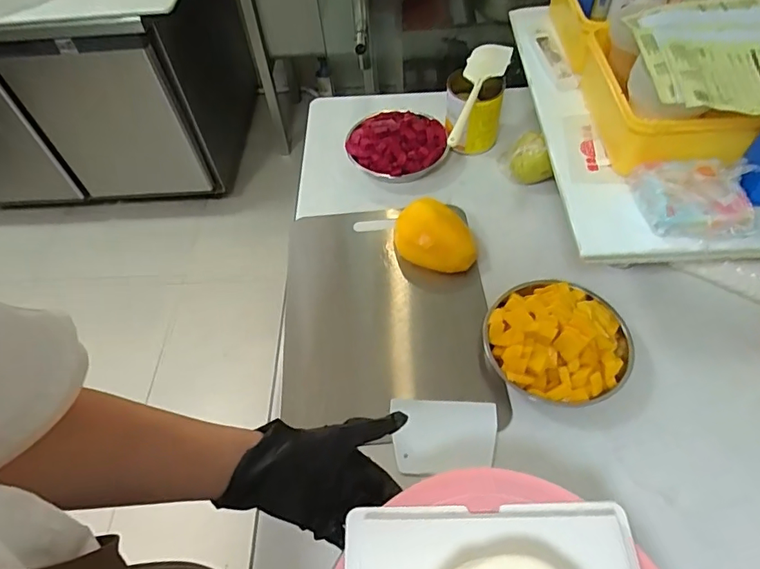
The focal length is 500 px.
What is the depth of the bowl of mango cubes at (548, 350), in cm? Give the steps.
Opposite edges: (482, 342), (633, 343)
Real size: about 19.9 cm
Size in pixels = sqrt((633 - 482)^2 + (343 - 342)^2) = 151 px
Distance = focal length * real size / size in pixels = 500 * 19.9 / 151 = 65.9 cm
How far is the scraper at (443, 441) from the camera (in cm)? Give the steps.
Opposite edges: (391, 437), (496, 437)
Real size: about 13.0 cm
Size in pixels = 496 - 391 = 105 px
Distance = focal length * real size / size in pixels = 500 * 13.0 / 105 = 61.9 cm
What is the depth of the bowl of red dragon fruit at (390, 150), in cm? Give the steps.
Opposite edges: (344, 146), (450, 146)
Real size: about 19.4 cm
Size in pixels = 450 - 344 = 106 px
Distance = focal length * real size / size in pixels = 500 * 19.4 / 106 = 91.5 cm
